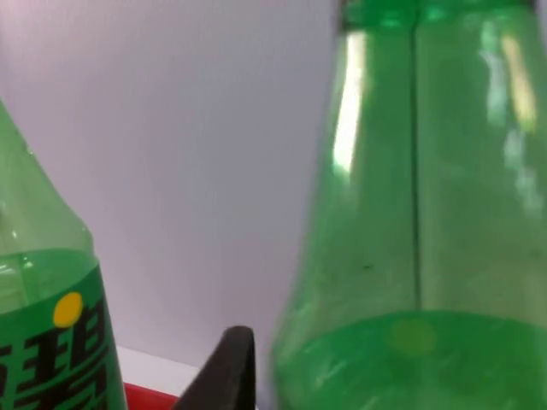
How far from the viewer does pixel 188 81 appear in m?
0.342

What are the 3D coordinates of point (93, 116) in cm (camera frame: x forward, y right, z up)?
(39.1, -13.3, 7.7)

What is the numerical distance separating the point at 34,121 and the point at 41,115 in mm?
12

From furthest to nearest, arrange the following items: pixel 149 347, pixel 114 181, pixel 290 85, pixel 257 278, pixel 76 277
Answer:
pixel 149 347, pixel 114 181, pixel 257 278, pixel 290 85, pixel 76 277

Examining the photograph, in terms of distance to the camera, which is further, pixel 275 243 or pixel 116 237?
pixel 116 237

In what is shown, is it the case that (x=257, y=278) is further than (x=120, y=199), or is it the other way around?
(x=120, y=199)

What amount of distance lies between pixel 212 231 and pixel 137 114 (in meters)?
0.098

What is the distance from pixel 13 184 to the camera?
0.164 meters

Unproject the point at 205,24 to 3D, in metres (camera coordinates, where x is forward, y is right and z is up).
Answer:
(0.322, -0.041, 0.120)

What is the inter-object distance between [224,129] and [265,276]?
10.6cm

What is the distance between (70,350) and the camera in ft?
0.557

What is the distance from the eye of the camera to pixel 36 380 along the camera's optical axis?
16.0 centimetres

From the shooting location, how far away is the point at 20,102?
42.3cm

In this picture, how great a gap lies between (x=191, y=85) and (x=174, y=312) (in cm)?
18.1

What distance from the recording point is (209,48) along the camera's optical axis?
12.87 inches

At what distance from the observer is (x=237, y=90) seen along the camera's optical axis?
0.328m

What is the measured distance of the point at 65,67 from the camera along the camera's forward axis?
38.8 cm

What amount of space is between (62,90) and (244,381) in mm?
364

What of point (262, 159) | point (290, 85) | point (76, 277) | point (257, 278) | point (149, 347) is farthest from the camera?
point (149, 347)

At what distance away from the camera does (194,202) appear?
0.375 metres

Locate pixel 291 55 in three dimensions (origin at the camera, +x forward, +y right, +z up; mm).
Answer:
(303, 11, 95)

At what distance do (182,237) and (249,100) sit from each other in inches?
4.82

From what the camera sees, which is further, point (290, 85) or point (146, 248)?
point (146, 248)
